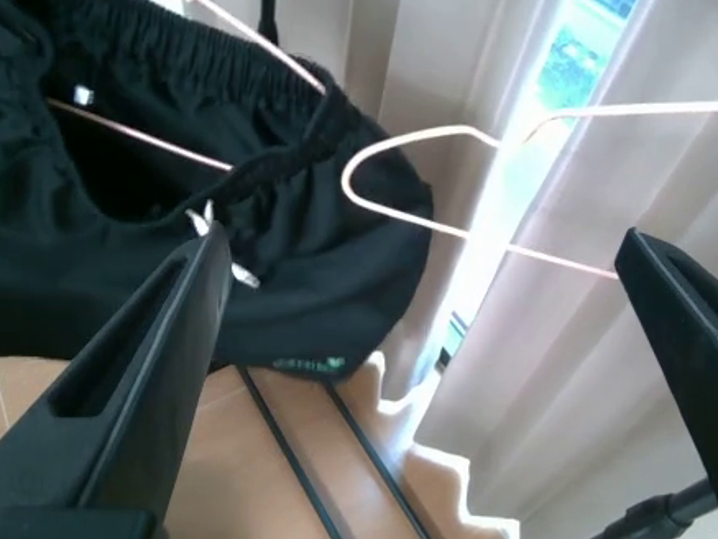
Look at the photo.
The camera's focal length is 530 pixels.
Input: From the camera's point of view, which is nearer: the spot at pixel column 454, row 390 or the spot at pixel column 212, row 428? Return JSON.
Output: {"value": "spot at pixel column 454, row 390"}
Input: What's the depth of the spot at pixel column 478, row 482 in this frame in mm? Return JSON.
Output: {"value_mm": 1091}
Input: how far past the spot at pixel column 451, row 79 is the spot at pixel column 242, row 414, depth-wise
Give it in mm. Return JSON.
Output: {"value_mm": 512}
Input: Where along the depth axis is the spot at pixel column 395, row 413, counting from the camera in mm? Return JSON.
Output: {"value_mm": 1314}
